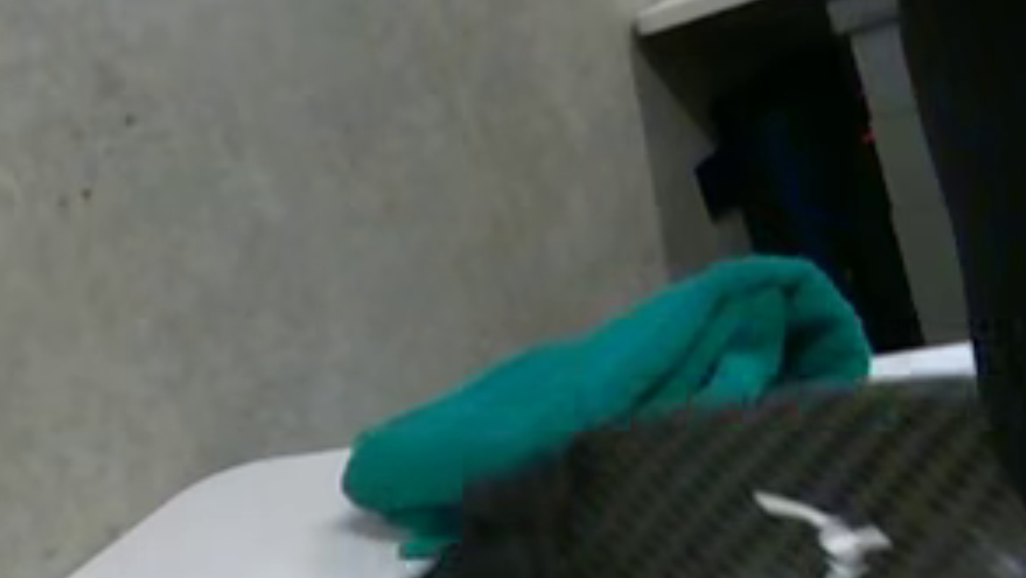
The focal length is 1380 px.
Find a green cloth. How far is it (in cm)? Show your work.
Pixel: (758, 324)
Opposite edges: (351, 499), (841, 301)
Apparent size = sqrt((841 - 351)**2 + (499 - 301)**2) = 528 px
Actual size ~ 25.3 cm
Depth = focal length * actual size / apparent size = 1380 * 25.3 / 528 = 66.1 cm
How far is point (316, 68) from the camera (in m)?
1.141
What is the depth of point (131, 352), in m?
0.924
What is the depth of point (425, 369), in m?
1.209
